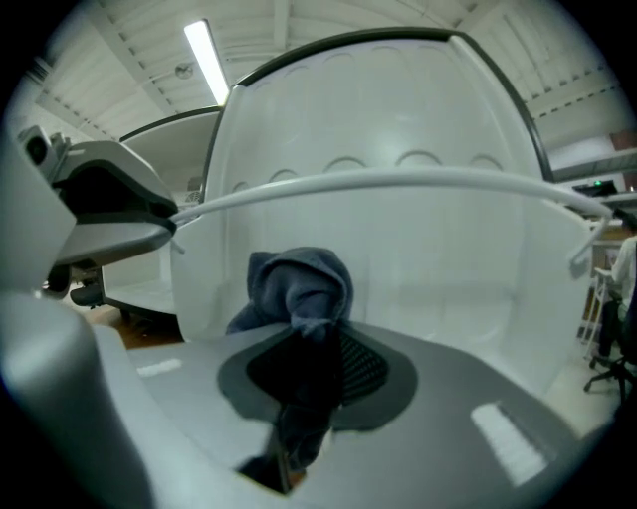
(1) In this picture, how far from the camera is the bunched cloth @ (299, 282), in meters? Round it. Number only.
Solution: 0.10
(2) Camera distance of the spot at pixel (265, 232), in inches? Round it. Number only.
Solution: 6
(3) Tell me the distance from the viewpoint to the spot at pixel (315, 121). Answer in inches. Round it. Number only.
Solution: 5
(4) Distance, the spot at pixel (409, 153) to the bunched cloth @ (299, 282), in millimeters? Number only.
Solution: 128
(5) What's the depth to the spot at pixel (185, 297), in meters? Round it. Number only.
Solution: 0.13
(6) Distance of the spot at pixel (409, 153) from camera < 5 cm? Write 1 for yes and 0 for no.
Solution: 0
